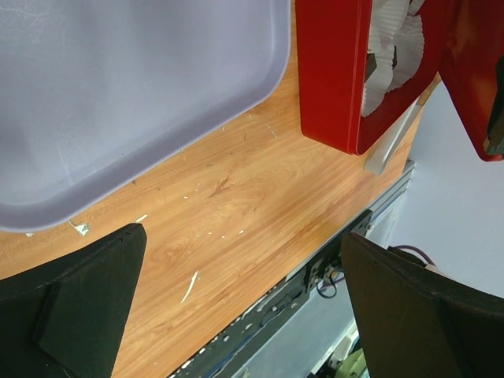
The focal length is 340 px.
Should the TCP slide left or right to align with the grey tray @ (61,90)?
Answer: Confirmed: left.
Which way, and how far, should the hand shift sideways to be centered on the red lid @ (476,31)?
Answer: Looks like 229 mm to the right.
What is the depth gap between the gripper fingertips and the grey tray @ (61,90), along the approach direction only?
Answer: The grey tray @ (61,90) is 57 mm ahead.
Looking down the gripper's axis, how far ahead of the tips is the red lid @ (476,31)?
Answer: That'd be 262 mm.
